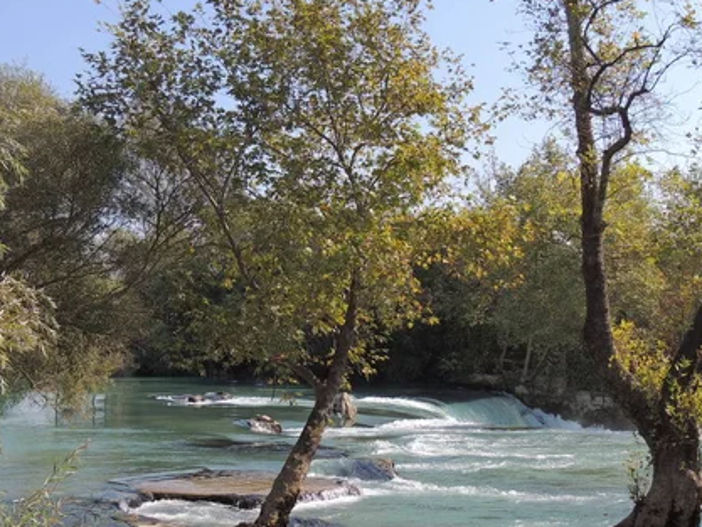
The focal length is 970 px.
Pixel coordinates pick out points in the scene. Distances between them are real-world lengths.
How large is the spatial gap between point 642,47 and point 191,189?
706 centimetres

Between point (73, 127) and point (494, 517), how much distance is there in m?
9.38

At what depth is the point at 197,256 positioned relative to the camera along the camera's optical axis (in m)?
14.9

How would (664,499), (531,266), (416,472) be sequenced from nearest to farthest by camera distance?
(664,499) < (416,472) < (531,266)

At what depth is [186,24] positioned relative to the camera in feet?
41.9

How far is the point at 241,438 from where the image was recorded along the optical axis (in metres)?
28.3

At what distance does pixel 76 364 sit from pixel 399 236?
6895mm

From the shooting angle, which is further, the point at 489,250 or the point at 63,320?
the point at 63,320

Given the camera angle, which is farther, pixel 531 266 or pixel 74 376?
pixel 531 266

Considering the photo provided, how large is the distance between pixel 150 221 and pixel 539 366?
1289 inches

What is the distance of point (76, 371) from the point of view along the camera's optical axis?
16.6m

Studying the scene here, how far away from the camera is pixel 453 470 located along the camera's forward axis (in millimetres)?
22378

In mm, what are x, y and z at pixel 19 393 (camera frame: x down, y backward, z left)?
(2448, -18206, 6265)

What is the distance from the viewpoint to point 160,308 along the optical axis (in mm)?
17107

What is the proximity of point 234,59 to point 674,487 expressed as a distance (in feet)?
25.1

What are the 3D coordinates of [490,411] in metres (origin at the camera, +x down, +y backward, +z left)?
(5.88, -38.50, -5.55)

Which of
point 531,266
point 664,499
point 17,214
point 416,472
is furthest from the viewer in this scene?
point 531,266

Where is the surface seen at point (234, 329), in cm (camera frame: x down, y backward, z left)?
(84, -1238, 149)

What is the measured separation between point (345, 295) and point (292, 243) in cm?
114

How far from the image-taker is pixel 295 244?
12.3 metres

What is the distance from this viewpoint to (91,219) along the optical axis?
1520 centimetres

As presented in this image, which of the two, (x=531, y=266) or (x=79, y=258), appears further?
(x=531, y=266)

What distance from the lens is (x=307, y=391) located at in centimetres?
4591
